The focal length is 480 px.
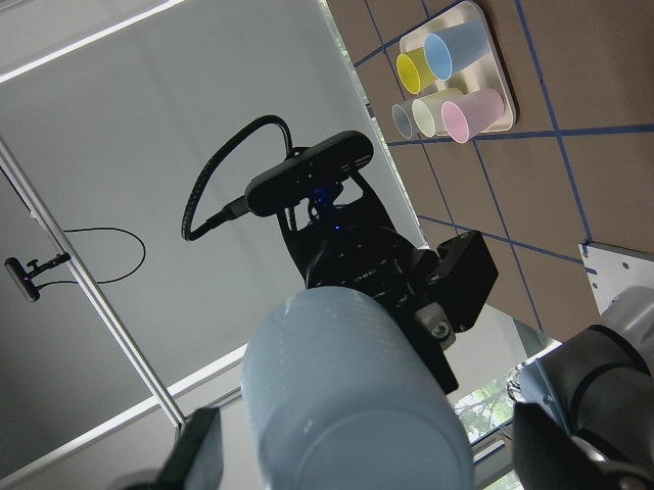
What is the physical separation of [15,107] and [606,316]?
7.373 ft

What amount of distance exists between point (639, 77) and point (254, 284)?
198.7 centimetres

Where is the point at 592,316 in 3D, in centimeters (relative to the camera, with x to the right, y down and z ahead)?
(48.4, 13.2, 87.4)

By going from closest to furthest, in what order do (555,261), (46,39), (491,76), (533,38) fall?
(533,38)
(491,76)
(555,261)
(46,39)

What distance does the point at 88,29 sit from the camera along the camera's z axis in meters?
1.96

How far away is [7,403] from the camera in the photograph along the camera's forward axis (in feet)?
7.27

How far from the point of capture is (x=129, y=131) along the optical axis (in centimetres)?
208.5

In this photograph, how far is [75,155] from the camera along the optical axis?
2.06 m

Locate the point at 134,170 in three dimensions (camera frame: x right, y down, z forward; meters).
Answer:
(-0.871, -0.332, 2.126)

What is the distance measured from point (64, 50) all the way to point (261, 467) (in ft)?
7.49

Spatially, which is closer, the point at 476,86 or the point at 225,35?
the point at 476,86

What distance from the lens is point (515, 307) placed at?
3.783 feet

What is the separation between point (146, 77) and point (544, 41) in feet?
5.98

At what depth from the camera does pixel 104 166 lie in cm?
209.8

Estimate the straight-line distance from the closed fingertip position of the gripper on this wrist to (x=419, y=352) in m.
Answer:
0.06

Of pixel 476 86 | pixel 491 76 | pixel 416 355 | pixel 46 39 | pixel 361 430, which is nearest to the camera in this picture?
pixel 361 430

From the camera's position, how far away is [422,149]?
1.18 m

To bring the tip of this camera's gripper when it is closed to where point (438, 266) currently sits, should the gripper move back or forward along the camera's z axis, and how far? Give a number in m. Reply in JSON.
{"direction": "forward", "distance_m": 0.082}

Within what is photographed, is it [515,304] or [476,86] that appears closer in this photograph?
[476,86]

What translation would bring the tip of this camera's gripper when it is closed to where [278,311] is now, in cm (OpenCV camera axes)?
(-3.3, -2.9, 4.2)

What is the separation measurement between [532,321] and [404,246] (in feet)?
3.08

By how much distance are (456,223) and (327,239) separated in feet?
3.26

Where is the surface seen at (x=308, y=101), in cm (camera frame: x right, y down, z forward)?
(-9.8, -67.1, 221.9)

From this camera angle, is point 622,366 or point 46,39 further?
point 46,39

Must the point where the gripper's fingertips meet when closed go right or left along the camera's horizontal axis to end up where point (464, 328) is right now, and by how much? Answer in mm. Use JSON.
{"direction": "right", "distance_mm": 51}

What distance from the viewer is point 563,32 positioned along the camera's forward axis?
0.62 m

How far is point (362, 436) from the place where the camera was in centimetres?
14.1
